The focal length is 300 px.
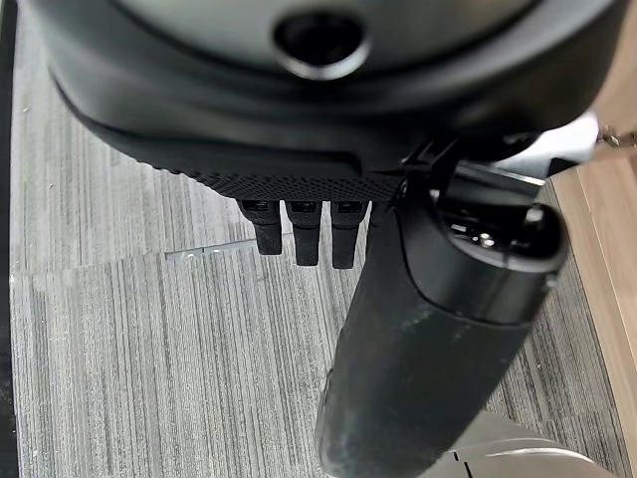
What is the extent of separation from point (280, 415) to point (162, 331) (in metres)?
0.284

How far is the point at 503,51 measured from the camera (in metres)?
0.041

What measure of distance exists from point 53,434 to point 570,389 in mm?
973

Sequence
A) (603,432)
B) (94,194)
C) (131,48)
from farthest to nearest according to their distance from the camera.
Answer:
(94,194), (603,432), (131,48)

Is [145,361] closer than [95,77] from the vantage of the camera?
No

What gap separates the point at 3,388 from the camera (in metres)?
0.570

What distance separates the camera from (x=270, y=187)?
0.085m

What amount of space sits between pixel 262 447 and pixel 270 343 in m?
0.186

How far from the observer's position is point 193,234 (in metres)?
0.643

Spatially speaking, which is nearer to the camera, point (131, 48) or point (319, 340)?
point (131, 48)

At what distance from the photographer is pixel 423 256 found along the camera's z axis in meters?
0.053

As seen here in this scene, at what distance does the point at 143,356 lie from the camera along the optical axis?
0.595m

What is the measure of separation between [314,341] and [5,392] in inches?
23.70

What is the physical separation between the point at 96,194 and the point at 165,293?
0.278 m

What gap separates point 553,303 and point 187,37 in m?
0.715

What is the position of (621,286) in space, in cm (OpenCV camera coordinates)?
(50.0, 6.3, 52.6)

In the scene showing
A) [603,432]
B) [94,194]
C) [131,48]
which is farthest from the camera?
[94,194]

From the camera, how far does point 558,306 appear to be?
583 mm

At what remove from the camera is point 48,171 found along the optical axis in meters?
0.675

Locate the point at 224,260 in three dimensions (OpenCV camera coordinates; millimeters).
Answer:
(-227, 21, 631)

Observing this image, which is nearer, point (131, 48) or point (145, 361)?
point (131, 48)

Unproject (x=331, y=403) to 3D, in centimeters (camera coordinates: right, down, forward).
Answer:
(0.0, 4.2, 8.3)

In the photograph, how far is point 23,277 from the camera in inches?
24.50
